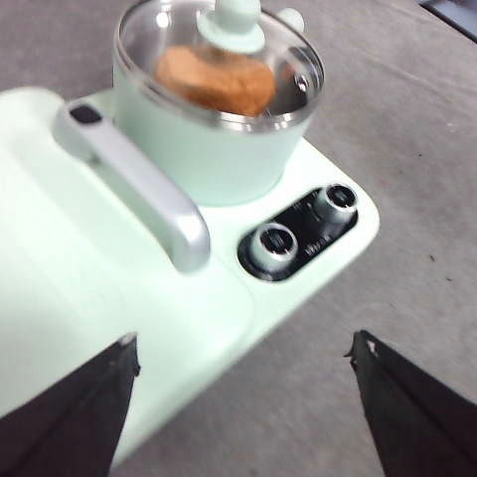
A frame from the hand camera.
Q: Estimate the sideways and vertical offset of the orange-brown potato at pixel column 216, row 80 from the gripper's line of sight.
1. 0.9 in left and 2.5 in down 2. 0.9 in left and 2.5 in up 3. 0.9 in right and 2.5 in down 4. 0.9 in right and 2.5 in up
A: 2
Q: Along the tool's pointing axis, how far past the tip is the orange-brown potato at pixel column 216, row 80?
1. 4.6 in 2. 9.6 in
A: 2
